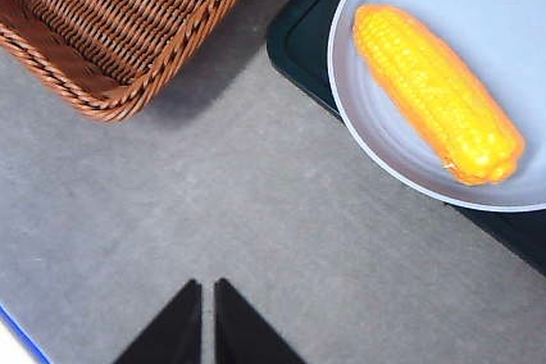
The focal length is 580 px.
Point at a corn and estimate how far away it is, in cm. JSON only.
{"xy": [455, 114], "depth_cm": 32.9}
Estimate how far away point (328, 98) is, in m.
0.392
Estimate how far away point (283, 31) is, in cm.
41.4
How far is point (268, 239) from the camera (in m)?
0.384
